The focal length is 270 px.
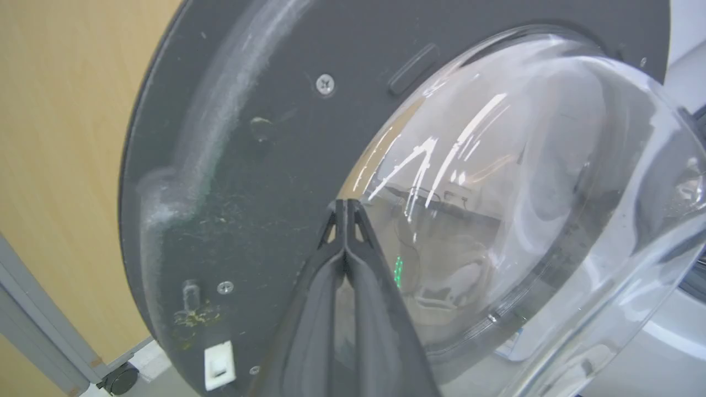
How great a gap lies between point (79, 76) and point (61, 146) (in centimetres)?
8.6

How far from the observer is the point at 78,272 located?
14.46 inches

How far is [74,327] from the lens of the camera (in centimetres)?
39.4

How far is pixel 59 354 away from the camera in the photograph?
0.39 metres

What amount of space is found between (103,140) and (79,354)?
0.37 m

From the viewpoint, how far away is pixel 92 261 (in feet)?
1.22

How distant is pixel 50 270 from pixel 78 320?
0.11 metres

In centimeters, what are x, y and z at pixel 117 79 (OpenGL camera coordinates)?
(-28.1, 13.7, -31.5)

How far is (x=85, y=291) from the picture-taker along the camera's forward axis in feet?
1.26

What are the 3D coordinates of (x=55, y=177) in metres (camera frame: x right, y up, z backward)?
(-0.353, 0.018, -0.308)

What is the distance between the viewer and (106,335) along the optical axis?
0.43m

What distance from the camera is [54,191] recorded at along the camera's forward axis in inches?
12.27

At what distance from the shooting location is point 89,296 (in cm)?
39.1

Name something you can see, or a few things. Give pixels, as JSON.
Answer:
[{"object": "washing machine door", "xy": [231, 165]}]
